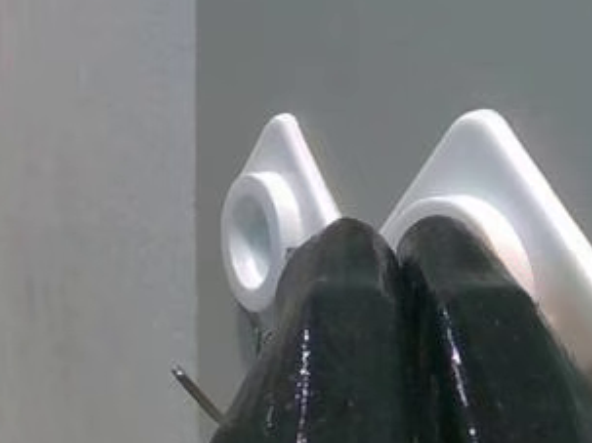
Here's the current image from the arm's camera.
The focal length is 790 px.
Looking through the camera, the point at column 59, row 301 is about 372 mm away.
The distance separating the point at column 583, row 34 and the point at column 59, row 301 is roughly 313 mm.
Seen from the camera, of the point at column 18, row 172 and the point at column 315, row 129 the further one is the point at column 18, row 172.
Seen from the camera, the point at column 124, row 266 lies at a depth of 279 mm.
